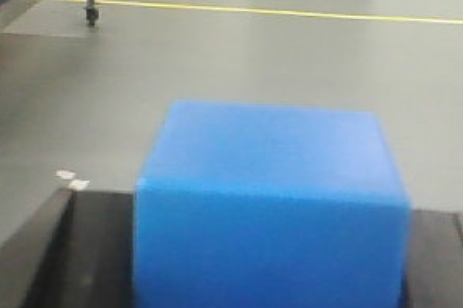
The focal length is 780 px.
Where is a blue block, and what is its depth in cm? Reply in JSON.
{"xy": [273, 209], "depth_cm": 8.9}
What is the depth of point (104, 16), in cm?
395.6
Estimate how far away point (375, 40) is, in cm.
366.4
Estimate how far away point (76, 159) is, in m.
2.466
